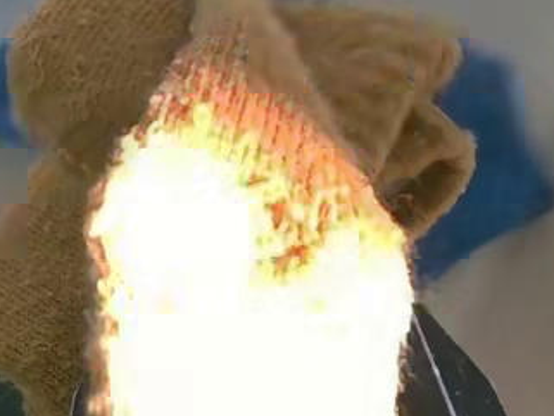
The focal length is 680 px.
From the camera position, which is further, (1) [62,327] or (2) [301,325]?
(1) [62,327]

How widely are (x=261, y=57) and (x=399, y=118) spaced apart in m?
0.03

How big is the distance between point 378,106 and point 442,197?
2.6cm

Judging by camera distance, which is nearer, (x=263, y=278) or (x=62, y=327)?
(x=263, y=278)

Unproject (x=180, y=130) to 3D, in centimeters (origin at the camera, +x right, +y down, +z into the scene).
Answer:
(-0.9, -0.7, 6.1)

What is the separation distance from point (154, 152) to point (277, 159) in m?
0.01

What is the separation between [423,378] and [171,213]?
3.2 centimetres

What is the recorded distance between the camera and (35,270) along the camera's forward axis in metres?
0.10

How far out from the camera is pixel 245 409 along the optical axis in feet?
0.19

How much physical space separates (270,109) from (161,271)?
0.02m

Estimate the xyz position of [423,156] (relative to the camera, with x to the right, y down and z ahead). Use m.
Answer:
(0.022, -0.008, 0.107)

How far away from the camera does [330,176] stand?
6.3cm

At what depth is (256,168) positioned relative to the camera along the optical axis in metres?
0.06

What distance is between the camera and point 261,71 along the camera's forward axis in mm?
68

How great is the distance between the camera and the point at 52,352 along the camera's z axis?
0.302 feet

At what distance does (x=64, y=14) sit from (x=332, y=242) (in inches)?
2.23

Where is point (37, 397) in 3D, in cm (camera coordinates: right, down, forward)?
(-3.4, 2.7, 9.4)

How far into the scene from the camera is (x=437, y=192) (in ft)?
0.37

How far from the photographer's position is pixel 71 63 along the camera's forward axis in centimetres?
9.2

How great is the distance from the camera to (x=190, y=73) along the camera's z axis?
0.07 meters
